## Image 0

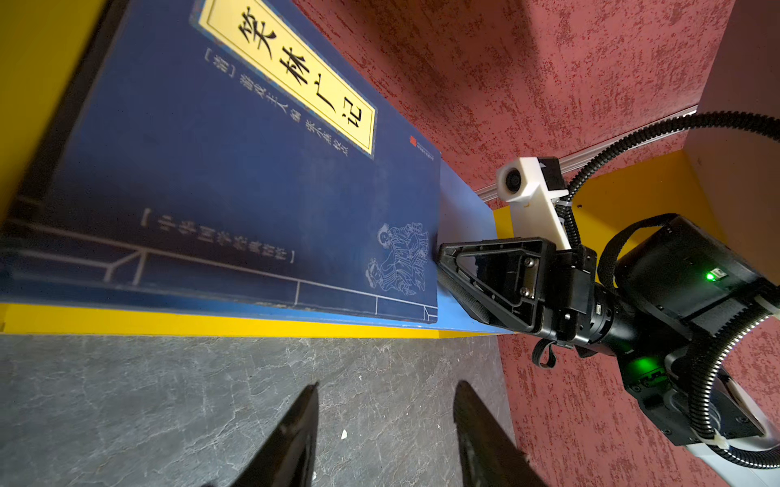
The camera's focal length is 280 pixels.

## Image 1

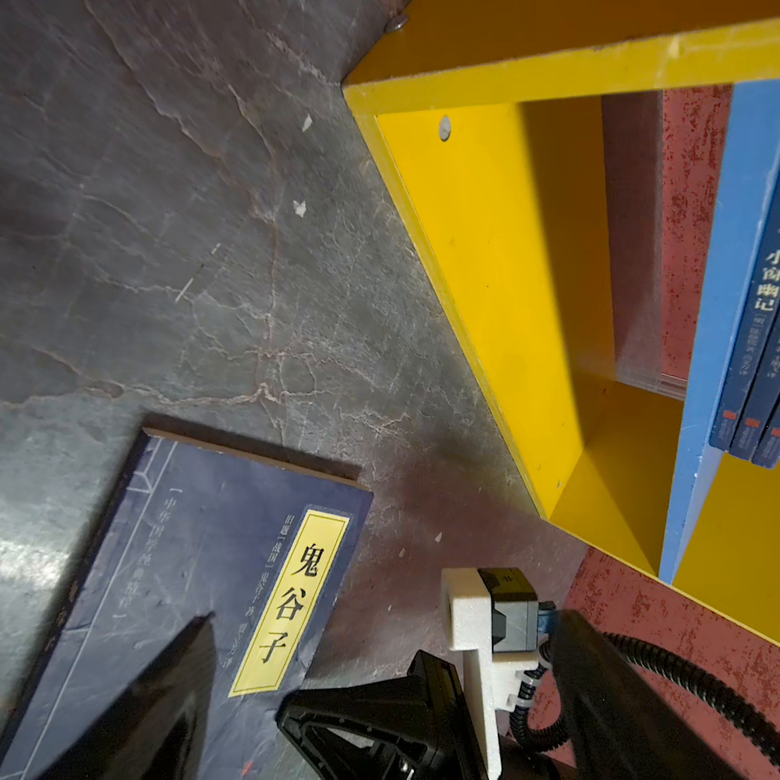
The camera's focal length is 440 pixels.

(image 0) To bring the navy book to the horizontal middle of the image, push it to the right.
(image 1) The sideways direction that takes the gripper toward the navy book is left.
